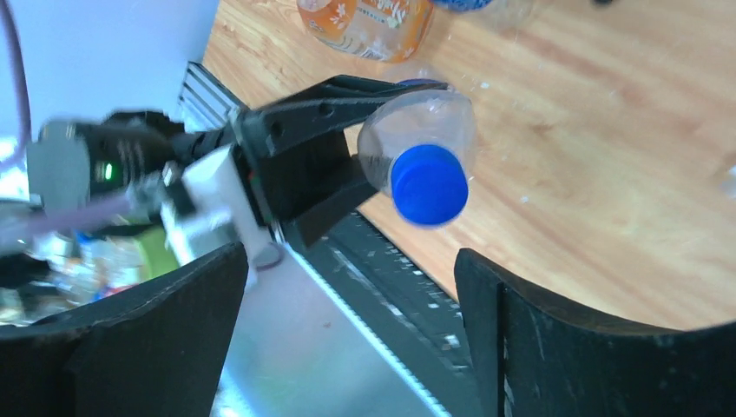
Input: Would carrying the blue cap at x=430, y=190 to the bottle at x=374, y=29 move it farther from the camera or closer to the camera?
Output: farther
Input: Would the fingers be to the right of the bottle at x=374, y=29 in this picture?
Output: no
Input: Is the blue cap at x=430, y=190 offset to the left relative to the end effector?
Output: no
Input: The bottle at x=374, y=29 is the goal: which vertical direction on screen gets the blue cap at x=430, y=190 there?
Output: up
